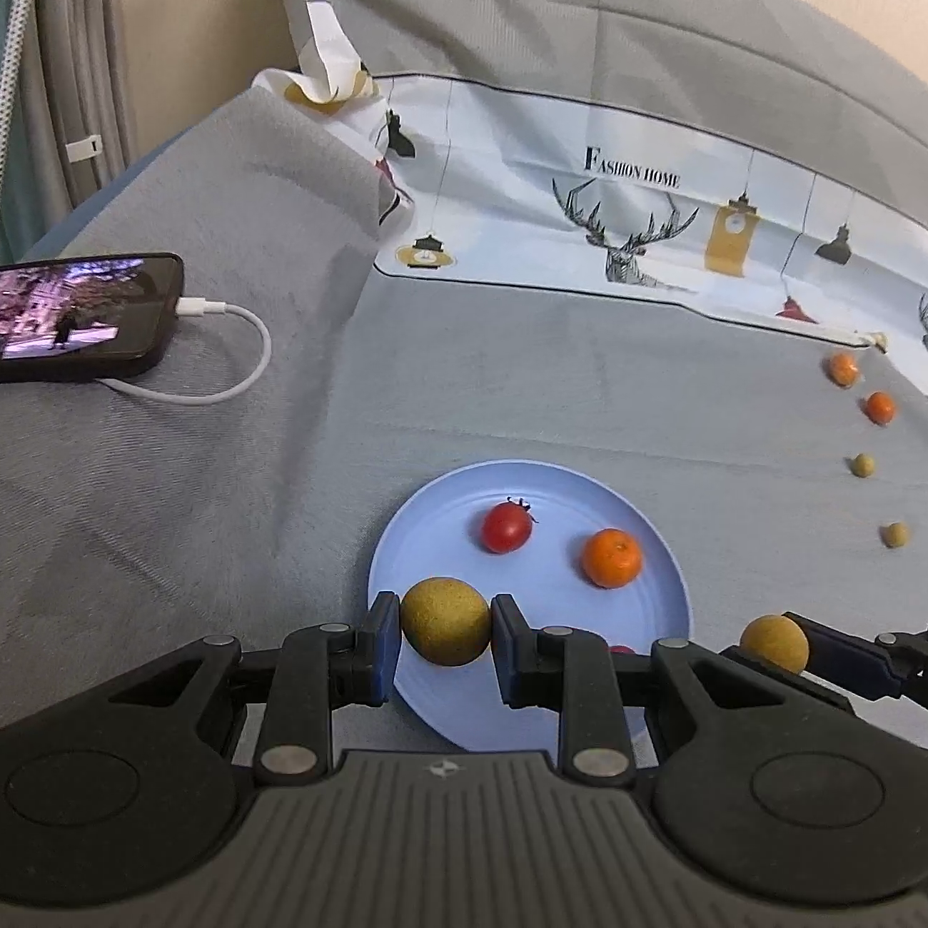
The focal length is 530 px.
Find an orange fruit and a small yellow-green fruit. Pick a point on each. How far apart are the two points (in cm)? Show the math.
Orange fruit: at (612, 555), depth: about 32.0 cm
Small yellow-green fruit: at (774, 639), depth: about 14.9 cm
Offset in the image plane: about 1.0 cm
Depth offset = 32.0 - 14.9 = 17.1 cm
Straight-line distance = sqrt(offset in the image plane^2 + depth offset^2) = sqrt(1.0^2 + 17.1^2) = 17.1 cm
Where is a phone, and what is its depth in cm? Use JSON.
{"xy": [72, 317], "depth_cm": 18.4}
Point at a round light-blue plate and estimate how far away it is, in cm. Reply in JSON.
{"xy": [433, 533], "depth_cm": 33.4}
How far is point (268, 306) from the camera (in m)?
0.288
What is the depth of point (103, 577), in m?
0.166
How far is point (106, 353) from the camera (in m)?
0.179
